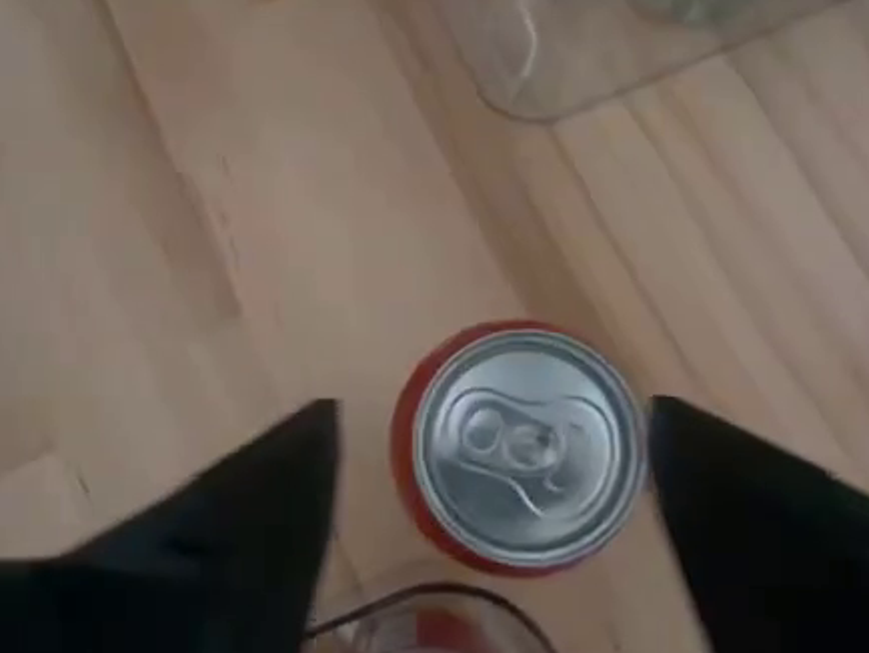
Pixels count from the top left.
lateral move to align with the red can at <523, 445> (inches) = 0.5 to the right
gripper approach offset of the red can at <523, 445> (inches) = 1.3
